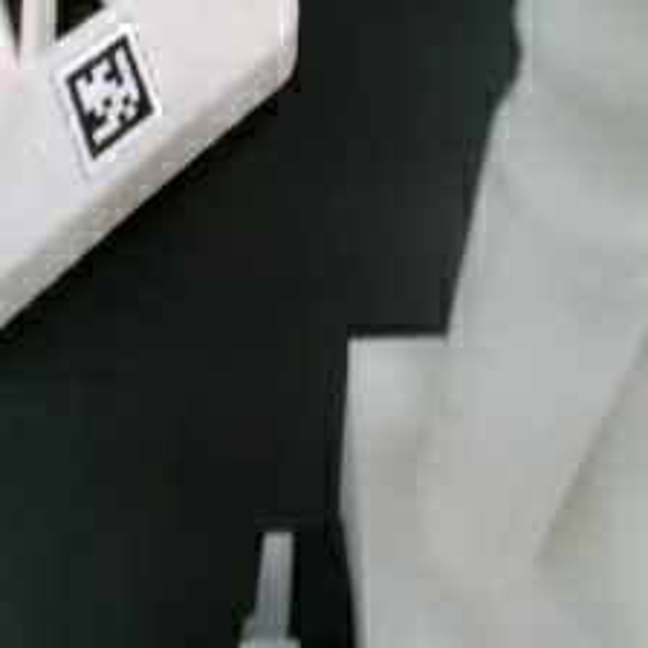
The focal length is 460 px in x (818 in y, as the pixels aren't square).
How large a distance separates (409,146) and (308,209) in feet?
0.139

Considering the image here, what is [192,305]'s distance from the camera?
0.151m

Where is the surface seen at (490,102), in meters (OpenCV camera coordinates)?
(0.064, -0.048, 0.182)

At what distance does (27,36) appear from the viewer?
0.144 m

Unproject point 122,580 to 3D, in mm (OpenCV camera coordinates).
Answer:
(-58, 42, 130)

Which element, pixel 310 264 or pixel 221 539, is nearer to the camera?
pixel 221 539

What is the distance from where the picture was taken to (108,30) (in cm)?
14.8

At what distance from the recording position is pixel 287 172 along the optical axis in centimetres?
16.6

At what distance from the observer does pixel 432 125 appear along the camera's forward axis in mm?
177

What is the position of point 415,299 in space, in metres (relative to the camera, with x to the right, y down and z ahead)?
(0.030, -0.004, 0.159)

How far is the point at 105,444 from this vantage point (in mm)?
138

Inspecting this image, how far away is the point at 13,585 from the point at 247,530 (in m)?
0.065

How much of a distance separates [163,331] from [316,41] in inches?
3.41

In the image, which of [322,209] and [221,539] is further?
[322,209]

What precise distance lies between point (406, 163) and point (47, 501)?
133mm

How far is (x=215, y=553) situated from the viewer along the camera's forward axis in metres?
0.134

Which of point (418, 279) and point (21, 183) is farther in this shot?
point (418, 279)

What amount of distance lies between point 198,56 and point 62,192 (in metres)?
0.047

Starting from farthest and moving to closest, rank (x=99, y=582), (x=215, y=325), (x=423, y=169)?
(x=423, y=169) > (x=215, y=325) > (x=99, y=582)

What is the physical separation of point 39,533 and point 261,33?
0.110 metres

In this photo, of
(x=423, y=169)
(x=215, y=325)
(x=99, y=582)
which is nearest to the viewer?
(x=99, y=582)

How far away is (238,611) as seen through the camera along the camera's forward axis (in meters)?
0.131

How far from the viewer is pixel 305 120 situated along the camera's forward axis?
17.1cm
